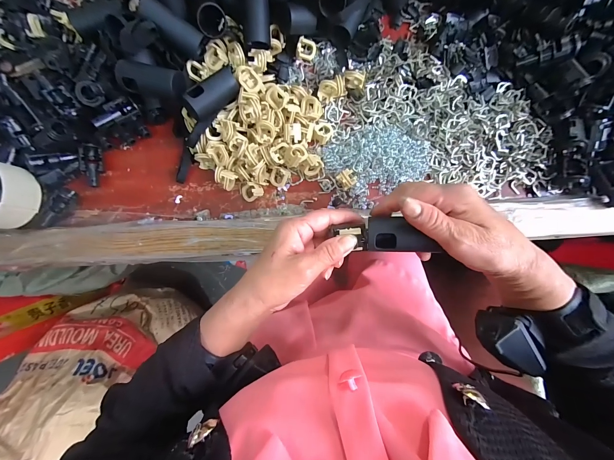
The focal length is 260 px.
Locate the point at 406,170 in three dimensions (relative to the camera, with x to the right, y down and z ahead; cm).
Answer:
(12.2, -7.3, 32.0)

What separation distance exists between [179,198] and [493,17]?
1.457 ft

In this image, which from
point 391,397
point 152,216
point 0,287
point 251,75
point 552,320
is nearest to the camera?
point 391,397

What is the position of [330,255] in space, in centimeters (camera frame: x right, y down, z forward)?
(1.9, 2.1, 21.2)

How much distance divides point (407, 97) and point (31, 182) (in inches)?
18.58

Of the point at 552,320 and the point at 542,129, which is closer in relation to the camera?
the point at 552,320

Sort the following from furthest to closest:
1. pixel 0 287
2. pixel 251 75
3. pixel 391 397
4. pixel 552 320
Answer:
pixel 0 287, pixel 251 75, pixel 552 320, pixel 391 397

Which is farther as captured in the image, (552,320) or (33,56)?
(33,56)

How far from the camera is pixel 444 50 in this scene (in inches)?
12.67

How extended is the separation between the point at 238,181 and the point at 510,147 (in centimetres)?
33.7

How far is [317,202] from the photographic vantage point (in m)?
0.33

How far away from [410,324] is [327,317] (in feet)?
0.37

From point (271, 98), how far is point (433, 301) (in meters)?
0.37

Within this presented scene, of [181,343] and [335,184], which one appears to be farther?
[335,184]

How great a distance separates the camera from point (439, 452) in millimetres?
123

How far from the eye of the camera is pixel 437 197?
0.20 metres

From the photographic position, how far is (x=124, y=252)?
1.045ft

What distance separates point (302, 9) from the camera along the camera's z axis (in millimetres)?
298

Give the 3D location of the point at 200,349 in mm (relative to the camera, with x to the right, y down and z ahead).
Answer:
(-88, 98, 213)

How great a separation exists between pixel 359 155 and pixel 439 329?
274 mm

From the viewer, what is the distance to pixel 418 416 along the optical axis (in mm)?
149

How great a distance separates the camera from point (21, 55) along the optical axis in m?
0.32

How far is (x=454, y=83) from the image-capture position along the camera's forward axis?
323 mm
